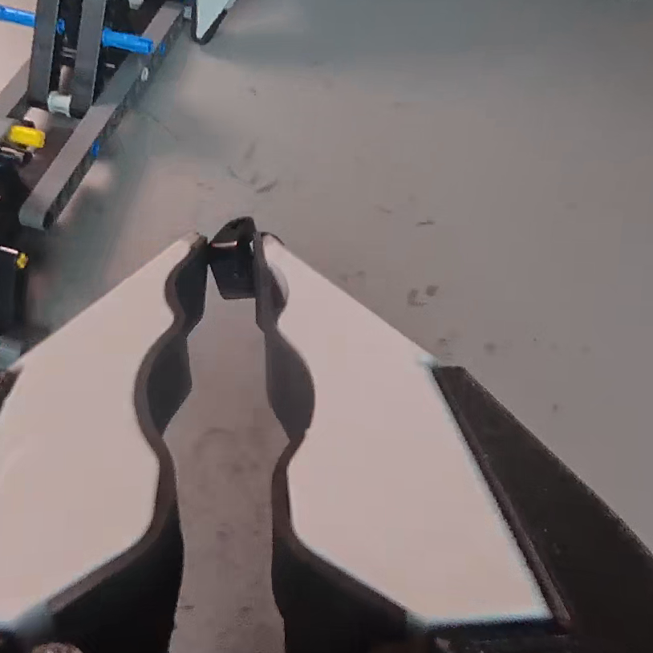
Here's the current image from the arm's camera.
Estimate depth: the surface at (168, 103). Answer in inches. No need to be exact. 9
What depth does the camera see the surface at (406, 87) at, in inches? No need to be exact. 9
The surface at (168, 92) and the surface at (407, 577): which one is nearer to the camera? surface at (407, 577)
